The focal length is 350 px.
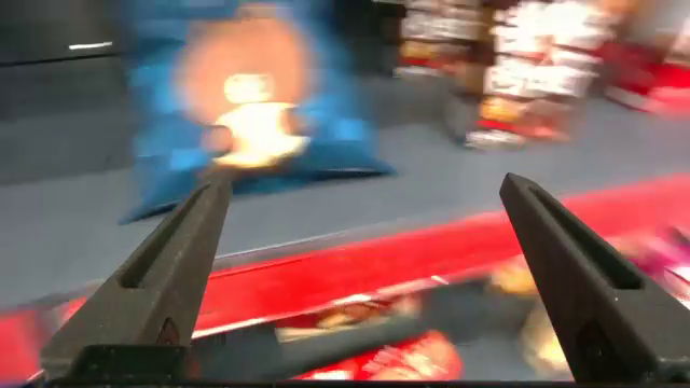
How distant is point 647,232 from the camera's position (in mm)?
273

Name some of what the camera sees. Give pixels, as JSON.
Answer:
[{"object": "blue bag", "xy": [248, 97]}]
